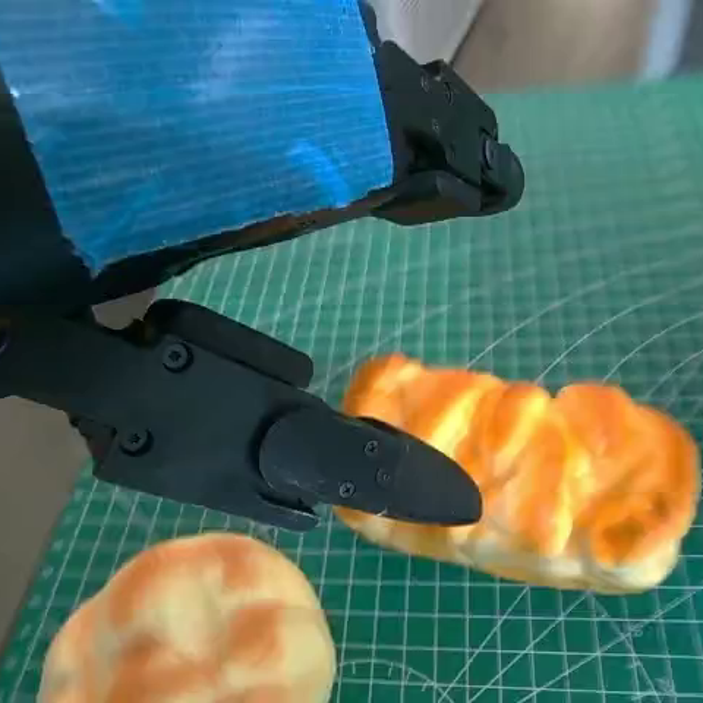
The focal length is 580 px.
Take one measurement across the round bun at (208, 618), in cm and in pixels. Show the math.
Real size ≈ 7.0 cm
Edge pixels: (69, 618), (325, 618)
Apparent size = 325 − 69 = 256 px
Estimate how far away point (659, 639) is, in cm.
16.9
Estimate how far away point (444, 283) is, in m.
0.266
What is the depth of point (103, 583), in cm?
20.0
